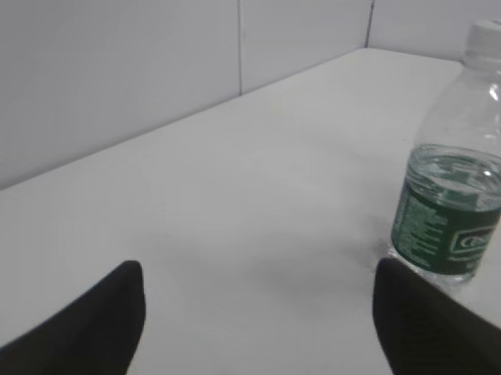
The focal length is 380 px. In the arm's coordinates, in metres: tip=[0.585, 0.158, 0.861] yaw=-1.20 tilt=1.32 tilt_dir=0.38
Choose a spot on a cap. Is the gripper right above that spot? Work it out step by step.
Cap: at (483, 38)
Going straight down, the gripper lands: below the picture
Gap right in the picture ≈ 0.121 m
Gap up in the picture ≈ 0.133 m
Picture right, in the arm's axes = (cos(yaw), sin(yaw)) = (cos(-1.20), sin(-1.20)) = (0.362, -0.932)
Picture up, in the arm's axes = (-sin(yaw), cos(yaw)) = (0.932, 0.362)
Move = gap right · picture right + gap up · picture up = 0.121 · (0.362, -0.932) + 0.133 · (0.932, 0.362) = (0.168, -0.065) m
Goal = tip + move = (0.585, 0.158) + (0.168, -0.065) = (0.753, 0.093) m
Distance to move = √(0.168² + (-0.065)²) = 0.180 m
Lined up (within 0.02 m)? 0.180 ≥ 0.02, so no
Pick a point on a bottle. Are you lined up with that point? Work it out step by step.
Bottle: at (450, 211)
Going straight down, the gripper lands: below the picture
Gap right in the picture ≈ 0.112 m
Gap up in the picture ≈ 0.096 m
Picture right, in the arm's axes = (cos(yaw), sin(yaw)) = (cos(-1.20), sin(-1.20)) = (0.362, -0.932)
Picture up, in the arm's axes = (-sin(yaw), cos(yaw)) = (0.932, 0.362)
Move = gap right · picture right + gap up · picture up = 0.112 · (0.362, -0.932) + 0.096 · (0.932, 0.362) = (0.130, -0.070) m
Goal = tip + move = (0.585, 0.158) + (0.130, -0.070) = (0.715, 0.088) m
Distance to move = √(0.130² + (-0.070)²) = 0.148 m
Lined up (within 0.02 m)? 0.148 ≥ 0.02, so no
